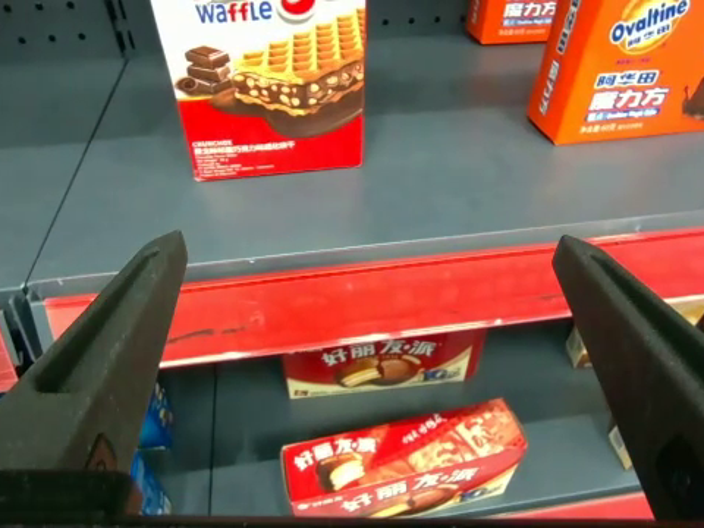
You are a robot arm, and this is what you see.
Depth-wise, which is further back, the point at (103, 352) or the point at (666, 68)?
The point at (666, 68).
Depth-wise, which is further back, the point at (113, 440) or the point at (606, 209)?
The point at (606, 209).
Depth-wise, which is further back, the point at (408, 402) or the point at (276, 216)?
The point at (408, 402).
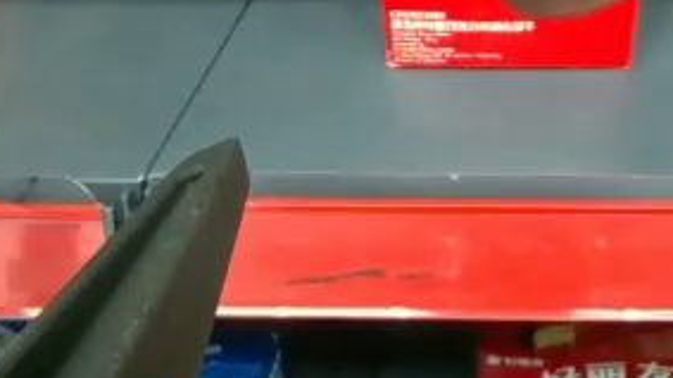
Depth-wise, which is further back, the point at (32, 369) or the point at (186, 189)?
The point at (186, 189).
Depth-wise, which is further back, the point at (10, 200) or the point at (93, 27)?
The point at (93, 27).
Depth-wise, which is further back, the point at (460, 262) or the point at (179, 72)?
The point at (179, 72).
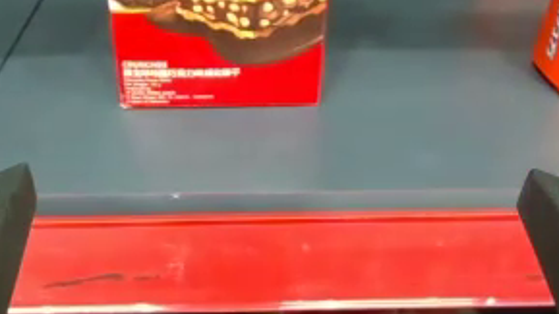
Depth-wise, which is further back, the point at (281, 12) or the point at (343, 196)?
The point at (281, 12).
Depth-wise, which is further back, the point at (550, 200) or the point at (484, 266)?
The point at (484, 266).
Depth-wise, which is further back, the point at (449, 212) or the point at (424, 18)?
The point at (424, 18).
